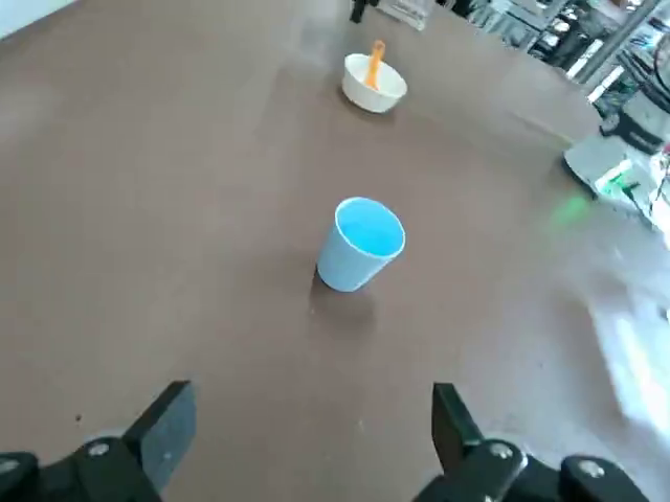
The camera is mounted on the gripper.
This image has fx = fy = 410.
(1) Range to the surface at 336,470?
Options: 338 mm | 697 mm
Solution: 338 mm
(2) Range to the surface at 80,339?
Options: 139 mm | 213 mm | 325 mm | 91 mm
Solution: 325 mm
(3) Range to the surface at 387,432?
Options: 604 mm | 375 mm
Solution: 375 mm
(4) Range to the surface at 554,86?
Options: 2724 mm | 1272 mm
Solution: 1272 mm
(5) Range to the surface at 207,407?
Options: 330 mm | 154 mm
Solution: 330 mm
